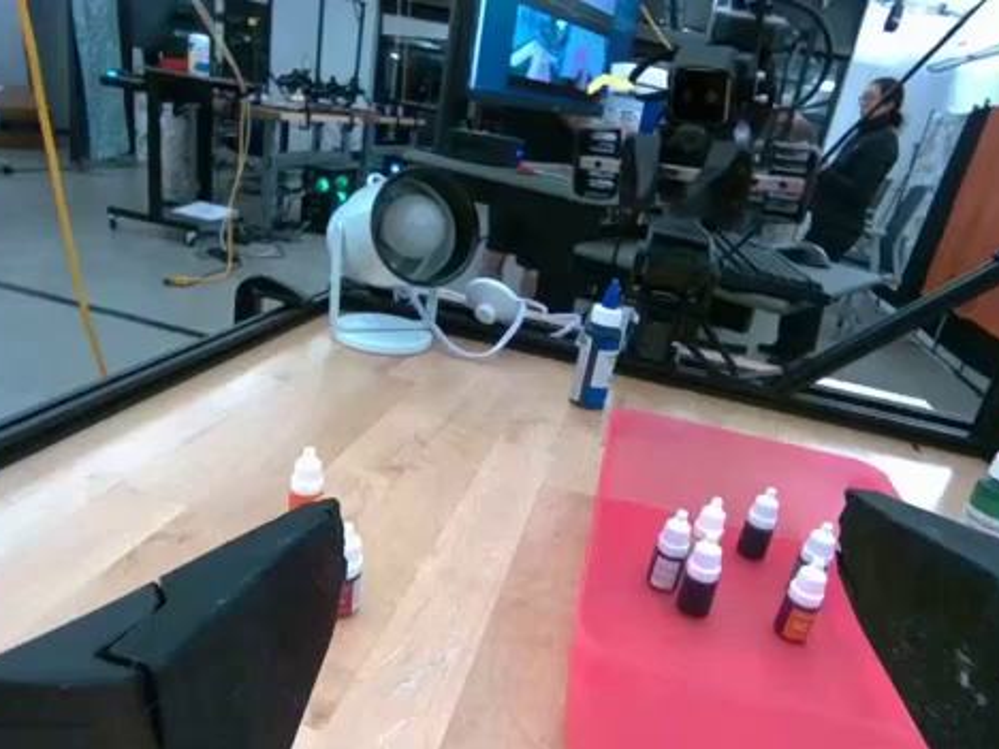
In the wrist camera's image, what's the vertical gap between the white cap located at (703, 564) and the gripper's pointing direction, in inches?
6.3 inches down.
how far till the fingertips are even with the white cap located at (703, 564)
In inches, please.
8.8 inches.
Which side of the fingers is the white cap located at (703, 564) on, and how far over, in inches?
3.4 inches right.
